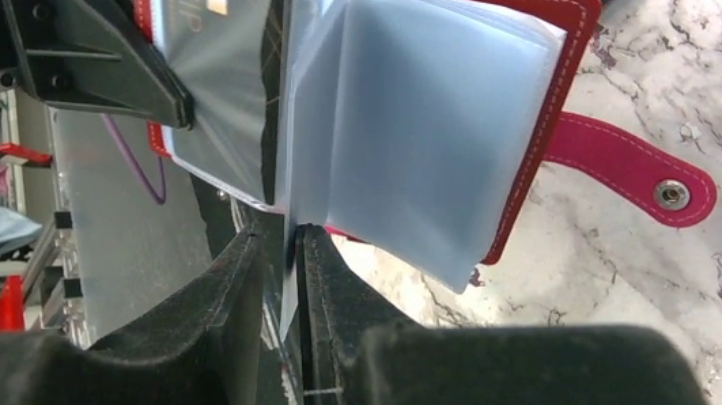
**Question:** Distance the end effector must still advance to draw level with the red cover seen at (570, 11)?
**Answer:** 3.1 centimetres forward.

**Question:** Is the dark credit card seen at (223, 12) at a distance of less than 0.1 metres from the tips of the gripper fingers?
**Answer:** Yes

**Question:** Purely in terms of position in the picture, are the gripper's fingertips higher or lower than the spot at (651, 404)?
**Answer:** Higher.

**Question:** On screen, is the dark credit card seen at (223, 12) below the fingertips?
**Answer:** No.

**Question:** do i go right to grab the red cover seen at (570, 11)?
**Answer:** Yes

